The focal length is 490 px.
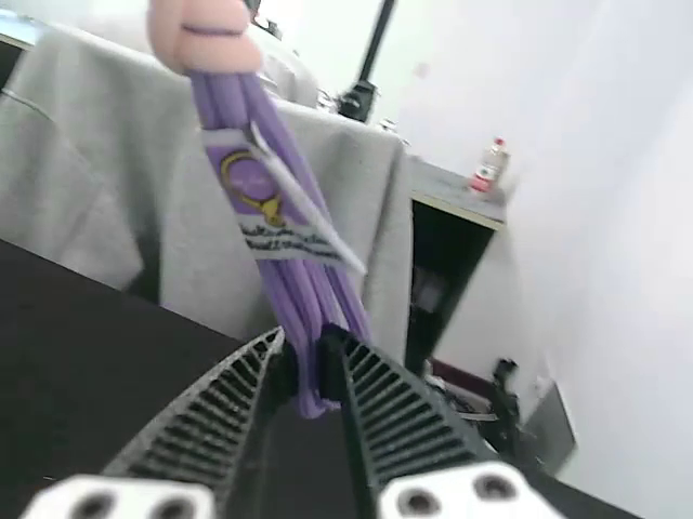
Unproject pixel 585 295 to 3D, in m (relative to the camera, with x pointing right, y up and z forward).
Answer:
(0.700, -0.119, 1.401)

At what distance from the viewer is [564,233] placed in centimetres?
171.2

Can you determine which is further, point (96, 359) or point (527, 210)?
point (527, 210)

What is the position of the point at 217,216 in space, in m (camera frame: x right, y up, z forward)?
(-0.137, 0.042, 0.552)

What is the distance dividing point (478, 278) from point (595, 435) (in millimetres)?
867

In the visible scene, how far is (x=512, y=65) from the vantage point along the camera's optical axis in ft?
6.332

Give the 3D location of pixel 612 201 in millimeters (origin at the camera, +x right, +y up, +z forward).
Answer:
(805, 154, 1451)

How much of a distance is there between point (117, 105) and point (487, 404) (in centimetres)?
158.1

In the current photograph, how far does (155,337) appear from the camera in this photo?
0.473m

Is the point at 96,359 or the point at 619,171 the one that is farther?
the point at 619,171

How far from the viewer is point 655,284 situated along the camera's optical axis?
3.563ft

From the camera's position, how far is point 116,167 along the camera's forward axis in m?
0.537

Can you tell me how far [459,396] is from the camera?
1758 mm

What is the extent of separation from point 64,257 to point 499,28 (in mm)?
1853

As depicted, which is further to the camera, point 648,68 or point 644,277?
point 648,68

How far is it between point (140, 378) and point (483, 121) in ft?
6.173

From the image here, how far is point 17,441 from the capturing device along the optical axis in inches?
13.30

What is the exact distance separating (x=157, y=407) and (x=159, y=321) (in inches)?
4.68

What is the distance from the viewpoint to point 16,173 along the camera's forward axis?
0.539 meters

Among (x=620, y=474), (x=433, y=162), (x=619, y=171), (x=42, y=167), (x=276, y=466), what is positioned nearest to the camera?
(x=276, y=466)

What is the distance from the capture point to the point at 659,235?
3.747 feet

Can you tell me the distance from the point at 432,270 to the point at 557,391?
0.739m

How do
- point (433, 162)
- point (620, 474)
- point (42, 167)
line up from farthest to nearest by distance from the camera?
point (433, 162), point (620, 474), point (42, 167)
